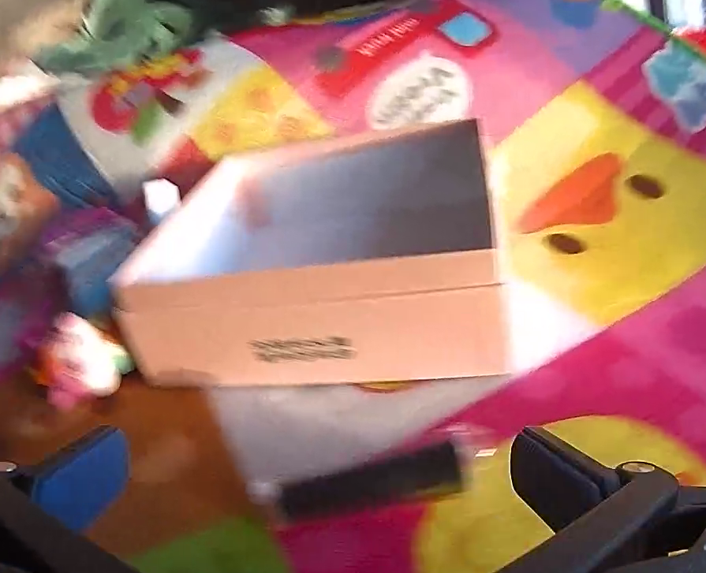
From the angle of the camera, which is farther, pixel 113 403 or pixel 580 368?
pixel 113 403

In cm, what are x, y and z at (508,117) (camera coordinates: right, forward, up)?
(12.8, 45.6, 13.8)

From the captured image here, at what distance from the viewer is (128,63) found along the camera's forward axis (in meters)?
0.95

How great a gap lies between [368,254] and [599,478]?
321 mm

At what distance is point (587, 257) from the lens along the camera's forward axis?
14.07 inches

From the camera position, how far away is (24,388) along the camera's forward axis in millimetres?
347

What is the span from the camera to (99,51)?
92.0 centimetres

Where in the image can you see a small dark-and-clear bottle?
(365,481)

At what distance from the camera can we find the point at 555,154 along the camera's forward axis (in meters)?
0.44

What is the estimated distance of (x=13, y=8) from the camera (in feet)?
3.37

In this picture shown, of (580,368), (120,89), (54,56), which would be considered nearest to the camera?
(580,368)

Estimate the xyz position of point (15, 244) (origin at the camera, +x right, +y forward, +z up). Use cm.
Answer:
(-37.6, 58.0, 4.8)

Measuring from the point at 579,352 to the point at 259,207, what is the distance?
0.28 meters

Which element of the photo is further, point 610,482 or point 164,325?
point 164,325

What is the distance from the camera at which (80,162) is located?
0.56 metres

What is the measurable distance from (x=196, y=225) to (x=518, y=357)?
223 millimetres

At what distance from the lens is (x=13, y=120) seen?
61.0cm

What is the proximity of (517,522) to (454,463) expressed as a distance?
3.5cm
